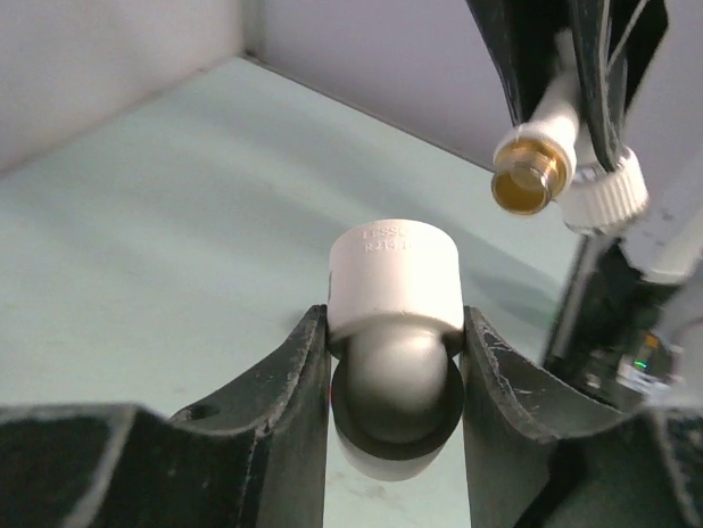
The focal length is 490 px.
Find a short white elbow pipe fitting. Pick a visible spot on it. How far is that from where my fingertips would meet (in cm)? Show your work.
Where the fingertips would meet: at (402, 315), depth ≈ 14.9 cm
Short white elbow pipe fitting: at (395, 304), depth ≈ 11.7 cm
Ahead = object depth - fingertip depth = 11.7 - 14.9 = -3.2 cm
Right of the fingertips ≈ -0.1 cm
Down from the fingertips ≈ -0.6 cm
Straight-line distance = sqrt(ahead^2 + right^2 + down^2) = sqrt((-3.2)^2 + (-0.1)^2 + (-0.6)^2) = 3.3 cm
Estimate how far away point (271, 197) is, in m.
0.691
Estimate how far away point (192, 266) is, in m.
0.586
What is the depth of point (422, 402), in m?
0.113
